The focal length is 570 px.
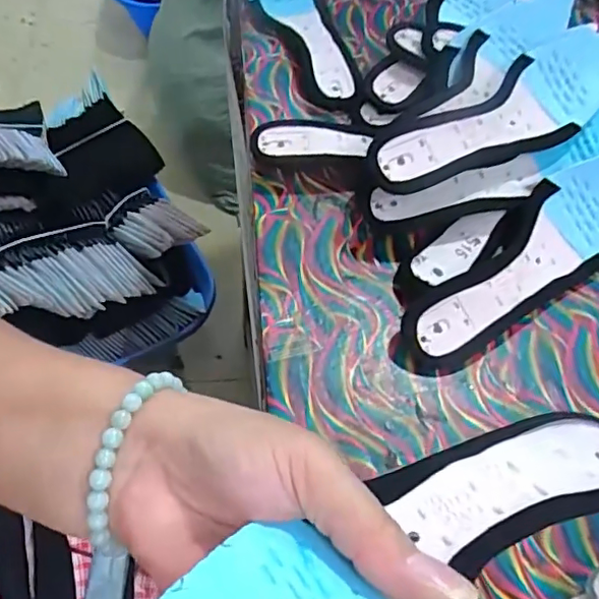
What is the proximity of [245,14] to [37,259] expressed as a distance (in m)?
0.499

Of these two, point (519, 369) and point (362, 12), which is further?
point (362, 12)

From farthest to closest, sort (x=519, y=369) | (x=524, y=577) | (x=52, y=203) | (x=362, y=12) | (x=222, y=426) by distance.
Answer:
1. (x=52, y=203)
2. (x=362, y=12)
3. (x=519, y=369)
4. (x=524, y=577)
5. (x=222, y=426)

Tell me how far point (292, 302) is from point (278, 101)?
212mm

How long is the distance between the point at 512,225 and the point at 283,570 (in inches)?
12.71

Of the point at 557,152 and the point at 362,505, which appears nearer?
the point at 362,505

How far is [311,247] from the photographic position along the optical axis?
414 mm

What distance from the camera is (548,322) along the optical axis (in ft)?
1.296

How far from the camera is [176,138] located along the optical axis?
1383 millimetres

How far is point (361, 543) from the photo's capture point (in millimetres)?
177

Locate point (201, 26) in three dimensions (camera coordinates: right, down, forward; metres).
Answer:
(-0.218, -0.602, 1.268)

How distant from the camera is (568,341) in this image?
389mm

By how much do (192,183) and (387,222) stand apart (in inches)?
40.30

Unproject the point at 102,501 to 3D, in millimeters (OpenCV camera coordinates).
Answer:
(-70, 71, 194)

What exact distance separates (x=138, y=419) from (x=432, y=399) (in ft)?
0.687

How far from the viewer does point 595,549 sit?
1.027 ft

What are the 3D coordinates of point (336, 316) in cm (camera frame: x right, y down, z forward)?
(2.4, 1.2, 38.4)

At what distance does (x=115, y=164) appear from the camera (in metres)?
1.126

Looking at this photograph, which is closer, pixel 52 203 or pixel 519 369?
pixel 519 369

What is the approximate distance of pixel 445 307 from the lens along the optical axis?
372 mm

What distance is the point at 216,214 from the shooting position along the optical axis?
137.2cm

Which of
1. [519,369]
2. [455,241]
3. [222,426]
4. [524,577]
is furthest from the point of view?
[455,241]

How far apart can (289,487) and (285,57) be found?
1.533 ft
